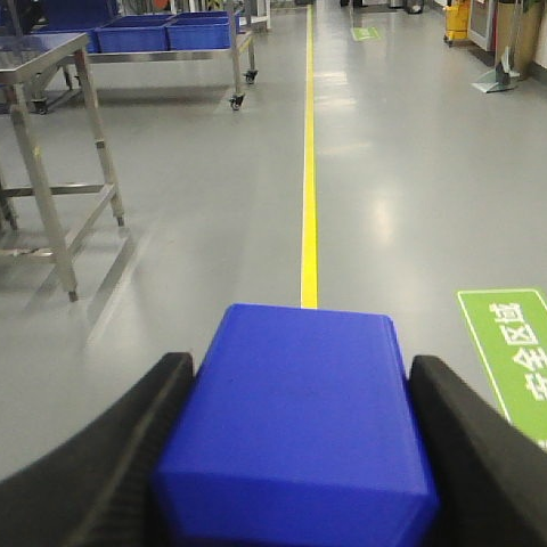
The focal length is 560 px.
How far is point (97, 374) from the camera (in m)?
1.608
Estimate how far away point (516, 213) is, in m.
2.358
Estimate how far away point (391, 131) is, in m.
3.314
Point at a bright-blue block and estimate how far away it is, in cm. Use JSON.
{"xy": [295, 449], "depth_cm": 8.8}
